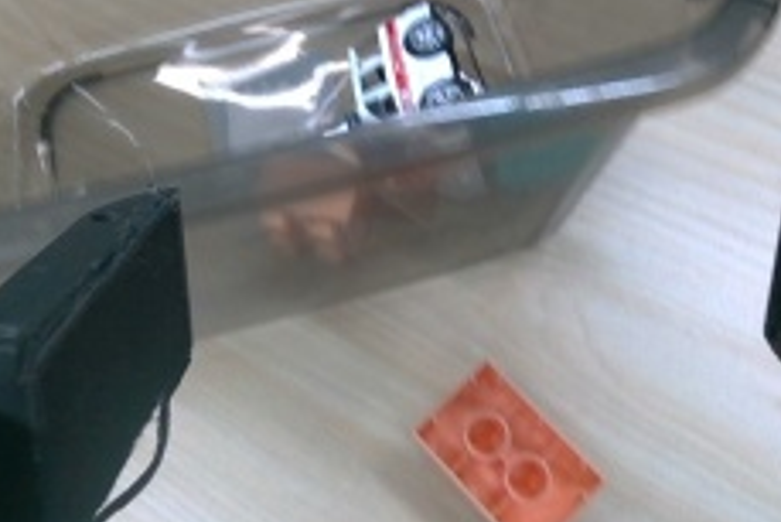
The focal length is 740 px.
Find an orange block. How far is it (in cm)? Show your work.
Position in the image: (520, 469)
Edge pixels: (446, 399), (567, 519)
Size in pixels = sqrt((567 - 446)^2 + (519 - 399)^2) = 170 px
Physical size ≈ 4.6 cm
Distance = focal length * physical size / size in pixels = 740 * 4.6 / 170 = 20.0 cm
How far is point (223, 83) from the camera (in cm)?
29.1
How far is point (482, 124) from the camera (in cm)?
13.5
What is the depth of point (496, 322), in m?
0.25
